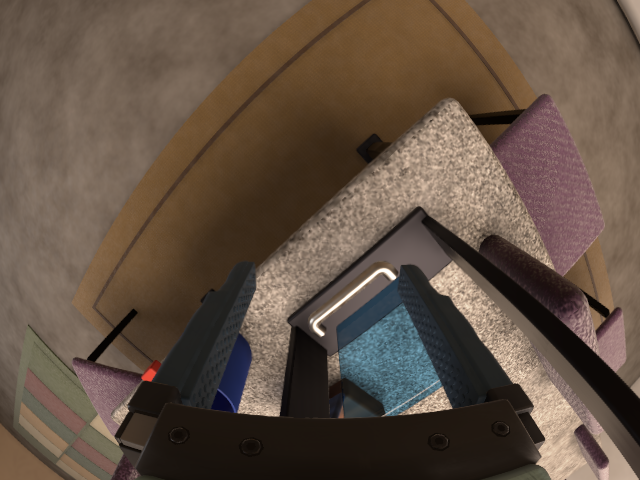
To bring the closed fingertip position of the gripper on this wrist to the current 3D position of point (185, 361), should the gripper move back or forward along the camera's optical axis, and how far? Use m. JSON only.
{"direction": "back", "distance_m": 0.085}

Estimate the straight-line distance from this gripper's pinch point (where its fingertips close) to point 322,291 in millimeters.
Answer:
266

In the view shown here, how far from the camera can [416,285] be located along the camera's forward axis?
139 millimetres

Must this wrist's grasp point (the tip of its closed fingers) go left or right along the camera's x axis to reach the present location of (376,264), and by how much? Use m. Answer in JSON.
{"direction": "right", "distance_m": 0.051}

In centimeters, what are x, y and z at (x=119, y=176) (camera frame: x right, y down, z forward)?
(-88.6, -28.1, 110.9)

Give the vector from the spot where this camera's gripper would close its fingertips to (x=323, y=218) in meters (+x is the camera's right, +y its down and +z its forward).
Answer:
(0.000, -0.050, 0.241)

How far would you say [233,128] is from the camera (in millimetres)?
1045

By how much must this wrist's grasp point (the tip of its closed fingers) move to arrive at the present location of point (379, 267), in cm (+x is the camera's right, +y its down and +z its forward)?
(5.4, 0.6, 12.5)

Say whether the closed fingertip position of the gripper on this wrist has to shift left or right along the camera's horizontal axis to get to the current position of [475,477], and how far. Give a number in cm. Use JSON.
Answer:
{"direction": "right", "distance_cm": 2.4}

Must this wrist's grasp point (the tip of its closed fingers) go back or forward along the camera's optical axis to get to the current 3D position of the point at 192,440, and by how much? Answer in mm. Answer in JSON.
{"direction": "back", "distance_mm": 120}

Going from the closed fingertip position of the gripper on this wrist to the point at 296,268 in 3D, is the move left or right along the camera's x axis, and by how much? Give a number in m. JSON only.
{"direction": "left", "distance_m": 0.038}

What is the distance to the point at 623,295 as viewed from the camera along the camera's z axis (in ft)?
4.419

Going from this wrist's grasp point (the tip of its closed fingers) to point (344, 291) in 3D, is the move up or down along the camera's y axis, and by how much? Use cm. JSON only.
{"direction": "down", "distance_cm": 3.2}

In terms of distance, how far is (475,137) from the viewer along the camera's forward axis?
369 mm

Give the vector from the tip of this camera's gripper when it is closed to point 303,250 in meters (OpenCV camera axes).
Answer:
(-0.027, -0.006, 0.254)

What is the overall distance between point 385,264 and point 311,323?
10.0 centimetres

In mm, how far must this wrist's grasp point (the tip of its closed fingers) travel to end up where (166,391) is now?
112

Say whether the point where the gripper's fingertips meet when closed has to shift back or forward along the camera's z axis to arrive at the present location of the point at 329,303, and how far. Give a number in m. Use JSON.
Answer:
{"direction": "forward", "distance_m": 0.140}
